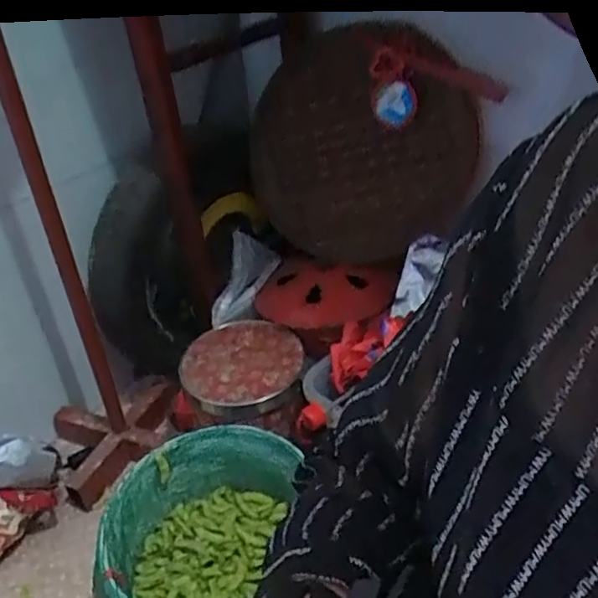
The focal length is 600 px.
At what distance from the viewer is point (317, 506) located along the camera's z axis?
1.043 ft

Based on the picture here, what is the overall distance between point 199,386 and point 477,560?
0.96 m

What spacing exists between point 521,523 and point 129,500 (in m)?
0.78

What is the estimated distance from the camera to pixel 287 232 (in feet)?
4.62

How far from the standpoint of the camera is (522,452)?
215 millimetres

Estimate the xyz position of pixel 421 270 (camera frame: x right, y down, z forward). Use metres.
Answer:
(0.253, -0.058, 1.242)

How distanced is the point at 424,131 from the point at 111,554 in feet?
3.13

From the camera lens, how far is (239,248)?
1388 mm

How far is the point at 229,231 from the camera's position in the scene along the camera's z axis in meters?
1.42

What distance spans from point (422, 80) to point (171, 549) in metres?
0.97

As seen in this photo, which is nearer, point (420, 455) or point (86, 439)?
point (420, 455)

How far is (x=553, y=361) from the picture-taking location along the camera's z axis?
21.0cm

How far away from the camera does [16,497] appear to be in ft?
3.83

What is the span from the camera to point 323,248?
1.38 m

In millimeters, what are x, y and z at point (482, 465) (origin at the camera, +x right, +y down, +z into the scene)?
(69, 62, 226)

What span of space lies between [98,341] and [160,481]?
53.5 cm

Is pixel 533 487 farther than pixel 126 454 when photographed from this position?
No

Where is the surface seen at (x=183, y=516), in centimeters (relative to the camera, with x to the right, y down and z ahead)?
(-18.3, 34.6, 96.0)

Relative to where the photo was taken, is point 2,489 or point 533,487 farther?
point 2,489

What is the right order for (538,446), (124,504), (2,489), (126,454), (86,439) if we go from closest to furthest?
1. (538,446)
2. (124,504)
3. (2,489)
4. (126,454)
5. (86,439)

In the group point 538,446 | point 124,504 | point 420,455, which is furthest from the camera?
point 124,504

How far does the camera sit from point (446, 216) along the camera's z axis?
127.5 centimetres

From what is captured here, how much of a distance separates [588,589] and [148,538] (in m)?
0.85
